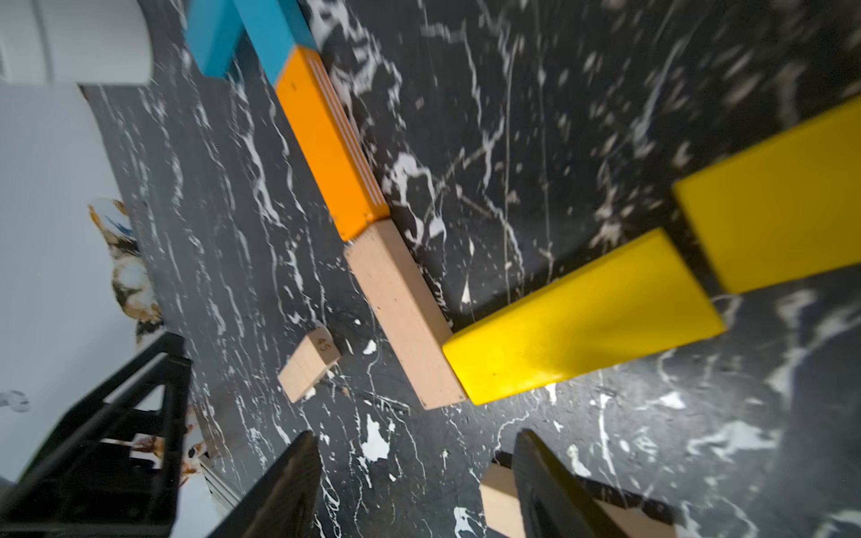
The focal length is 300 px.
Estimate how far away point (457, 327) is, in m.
0.148
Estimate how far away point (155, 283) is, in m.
0.444
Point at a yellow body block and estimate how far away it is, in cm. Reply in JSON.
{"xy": [632, 307], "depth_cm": 8.8}
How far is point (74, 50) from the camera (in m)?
0.227
